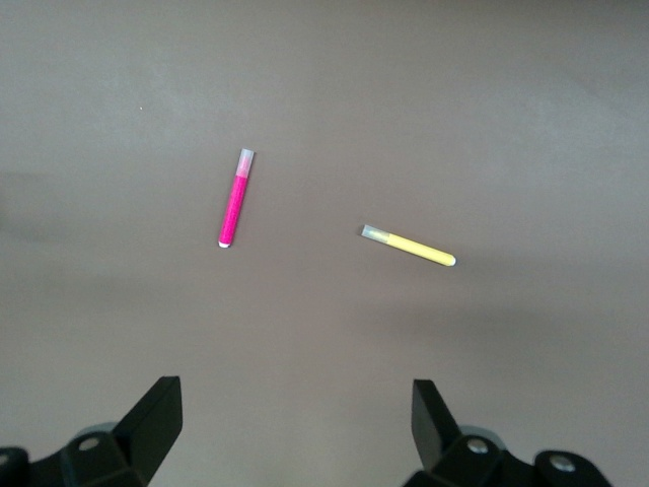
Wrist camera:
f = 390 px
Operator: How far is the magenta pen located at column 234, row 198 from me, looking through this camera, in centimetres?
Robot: 51.3 cm
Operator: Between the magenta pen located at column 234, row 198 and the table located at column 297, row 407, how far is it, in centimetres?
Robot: 32.0 cm
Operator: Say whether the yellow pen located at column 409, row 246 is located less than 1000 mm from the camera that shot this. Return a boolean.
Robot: true
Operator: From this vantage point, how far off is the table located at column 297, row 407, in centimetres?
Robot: 58.2 cm
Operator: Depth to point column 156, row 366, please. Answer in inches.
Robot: 22.4 in
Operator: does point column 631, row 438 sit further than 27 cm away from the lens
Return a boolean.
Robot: true
